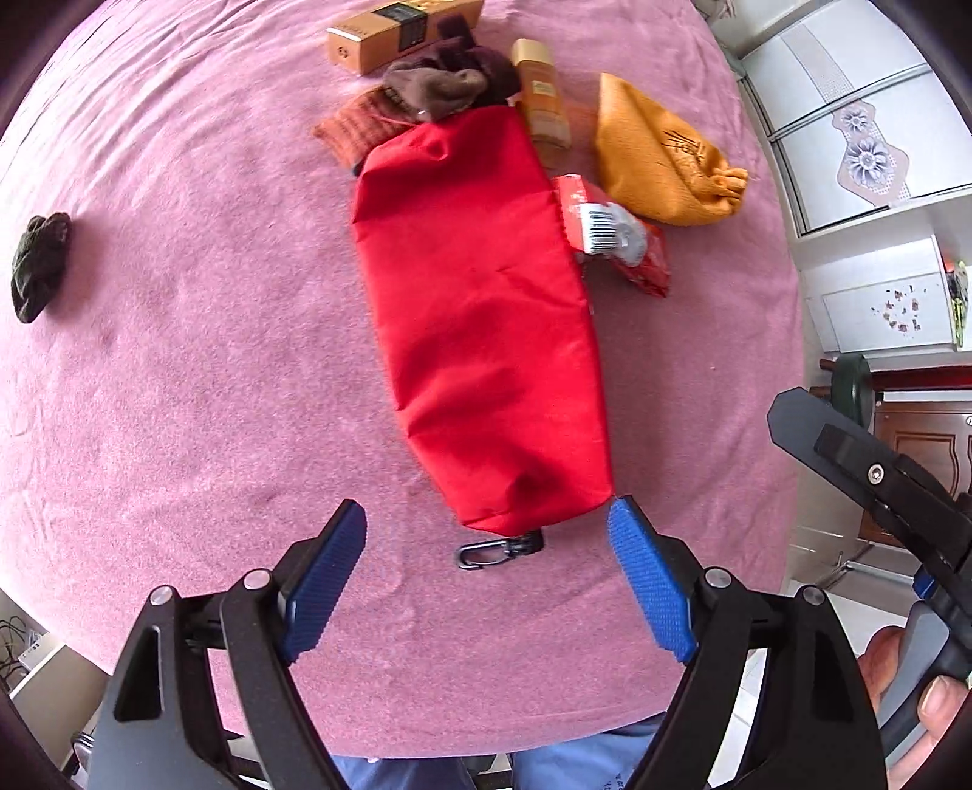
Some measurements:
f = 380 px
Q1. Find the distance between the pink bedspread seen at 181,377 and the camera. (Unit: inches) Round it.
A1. It's roughly 6 inches from the lens.

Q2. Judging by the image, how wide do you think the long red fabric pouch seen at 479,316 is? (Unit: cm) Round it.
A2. I'd put it at 9 centimeters.

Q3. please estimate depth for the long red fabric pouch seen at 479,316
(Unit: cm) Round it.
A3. Close to 16 centimeters.

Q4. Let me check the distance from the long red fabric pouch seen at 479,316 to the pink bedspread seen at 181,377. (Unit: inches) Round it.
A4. About 6 inches apart.

